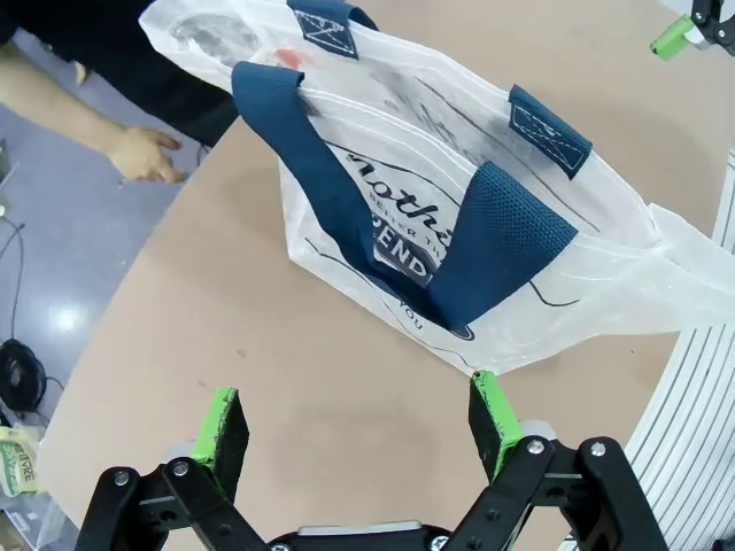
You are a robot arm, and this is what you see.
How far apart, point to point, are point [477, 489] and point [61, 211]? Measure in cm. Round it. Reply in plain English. About 188cm, straight-line.
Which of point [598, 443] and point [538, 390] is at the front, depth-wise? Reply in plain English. Point [598, 443] is in front.
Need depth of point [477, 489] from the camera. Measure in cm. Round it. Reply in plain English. Maybe 38cm.
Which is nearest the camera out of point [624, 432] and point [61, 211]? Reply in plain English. Point [624, 432] is closer.
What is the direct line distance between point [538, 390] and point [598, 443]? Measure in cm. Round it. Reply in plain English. They're about 32cm apart.
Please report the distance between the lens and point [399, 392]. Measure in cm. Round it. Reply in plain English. Estimated at 41cm.
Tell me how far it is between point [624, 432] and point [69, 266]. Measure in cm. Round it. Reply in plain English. Roughly 181cm in a straight line.
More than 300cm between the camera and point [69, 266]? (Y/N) N
